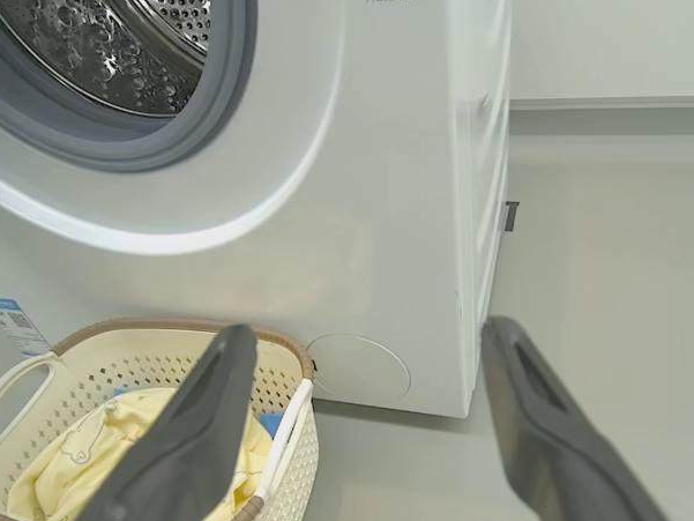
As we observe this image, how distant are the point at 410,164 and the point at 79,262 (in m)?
0.362

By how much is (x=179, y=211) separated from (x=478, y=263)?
279 mm

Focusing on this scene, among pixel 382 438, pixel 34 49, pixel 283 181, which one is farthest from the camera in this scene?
pixel 382 438

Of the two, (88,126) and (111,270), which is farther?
(111,270)

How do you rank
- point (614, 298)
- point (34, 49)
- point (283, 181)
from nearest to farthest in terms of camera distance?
point (283, 181), point (34, 49), point (614, 298)

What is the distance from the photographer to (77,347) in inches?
22.68

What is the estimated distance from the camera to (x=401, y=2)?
0.320 m

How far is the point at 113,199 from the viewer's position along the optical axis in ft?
1.725

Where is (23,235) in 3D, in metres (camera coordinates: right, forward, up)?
(-0.316, 0.569, 0.025)

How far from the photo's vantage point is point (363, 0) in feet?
1.070

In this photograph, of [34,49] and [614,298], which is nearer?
[34,49]

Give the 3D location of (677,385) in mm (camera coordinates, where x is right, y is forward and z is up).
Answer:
(338, 571, -128)

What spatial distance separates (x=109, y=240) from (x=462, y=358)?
34.3cm

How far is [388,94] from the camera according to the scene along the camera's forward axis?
0.358 m

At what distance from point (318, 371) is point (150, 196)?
0.746ft

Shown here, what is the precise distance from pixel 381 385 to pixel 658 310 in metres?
0.351

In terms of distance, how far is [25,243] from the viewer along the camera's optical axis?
0.575 m

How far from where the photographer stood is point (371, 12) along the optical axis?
0.329 meters

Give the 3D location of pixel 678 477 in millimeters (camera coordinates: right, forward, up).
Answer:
(297, 497, -195)

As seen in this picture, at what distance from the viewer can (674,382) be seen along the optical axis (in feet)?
1.882

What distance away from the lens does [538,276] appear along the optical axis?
28.94 inches

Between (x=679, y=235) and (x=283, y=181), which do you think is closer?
(x=283, y=181)

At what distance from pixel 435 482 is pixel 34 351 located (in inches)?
20.21
